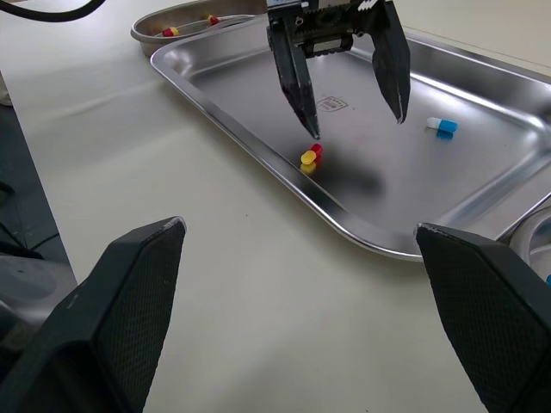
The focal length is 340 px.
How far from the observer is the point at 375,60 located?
217mm

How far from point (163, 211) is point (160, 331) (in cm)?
12.1

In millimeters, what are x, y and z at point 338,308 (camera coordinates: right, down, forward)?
(27, 42, 142)

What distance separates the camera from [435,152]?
0.215m

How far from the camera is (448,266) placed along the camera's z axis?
0.084 m

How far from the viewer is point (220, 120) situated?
8.54 inches

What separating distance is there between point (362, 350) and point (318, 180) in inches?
4.05

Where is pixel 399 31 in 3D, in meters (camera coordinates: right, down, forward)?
(0.074, -0.106, 0.197)

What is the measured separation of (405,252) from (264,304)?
0.207 ft

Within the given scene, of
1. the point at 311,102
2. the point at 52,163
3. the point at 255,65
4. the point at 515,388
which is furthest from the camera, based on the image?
the point at 255,65

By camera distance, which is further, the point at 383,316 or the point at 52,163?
the point at 52,163

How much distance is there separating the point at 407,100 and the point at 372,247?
101 mm

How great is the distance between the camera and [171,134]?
0.247 m

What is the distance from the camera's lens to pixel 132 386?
64 mm

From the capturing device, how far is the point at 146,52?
35.5 cm

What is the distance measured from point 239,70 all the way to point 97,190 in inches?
7.11

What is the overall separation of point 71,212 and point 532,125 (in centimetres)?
30.5

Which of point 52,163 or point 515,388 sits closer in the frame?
point 515,388

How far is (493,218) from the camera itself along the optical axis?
0.476ft

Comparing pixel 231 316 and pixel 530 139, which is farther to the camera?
pixel 530 139

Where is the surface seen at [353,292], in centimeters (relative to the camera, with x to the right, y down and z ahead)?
(3.4, 3.7, 14.7)

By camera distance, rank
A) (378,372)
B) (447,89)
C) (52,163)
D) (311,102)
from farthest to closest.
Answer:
1. (447,89)
2. (52,163)
3. (311,102)
4. (378,372)

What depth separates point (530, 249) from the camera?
0.470 ft
